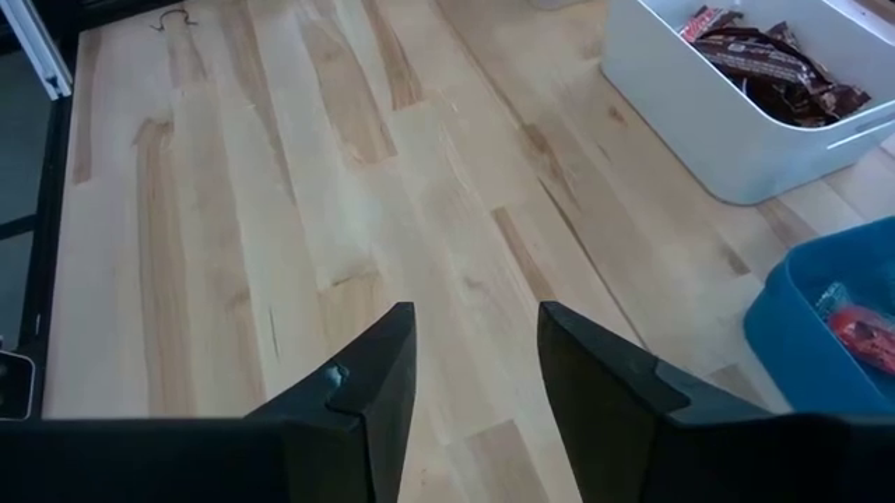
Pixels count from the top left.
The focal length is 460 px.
> If the gripper is at the image centre, which way, right or left, must it move in the image to get away from the white bin @ 753,155?
A) right
B) left
B
> In a list sorted by increasing x-coordinate, would an object exactly at the image centre come before or after the blue plastic bin @ 828,383?
A) after
B) before
B
